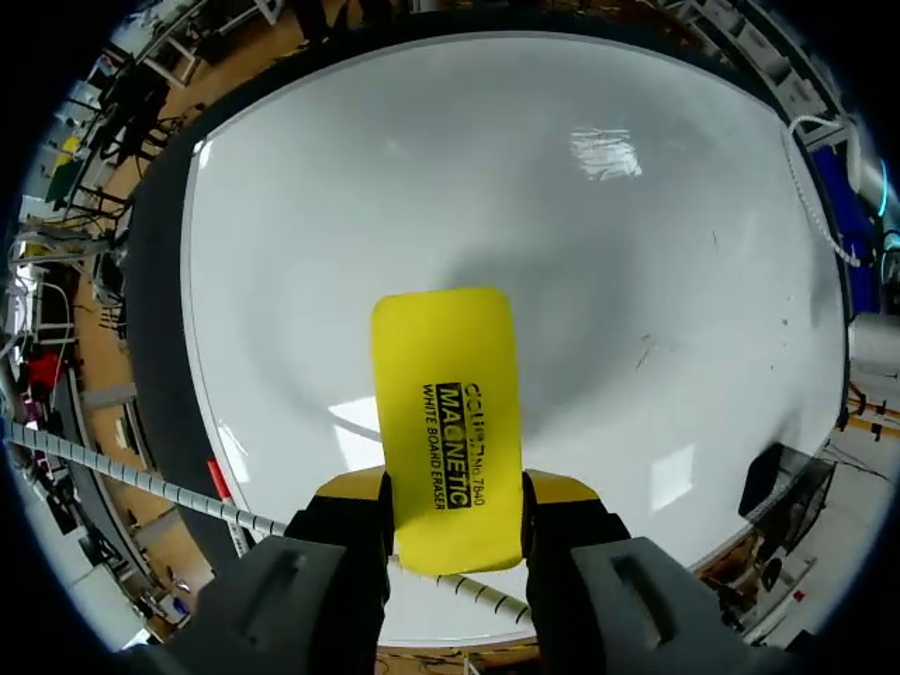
the yellow eraser near x=442, y=343 width estimate	4.7 cm.
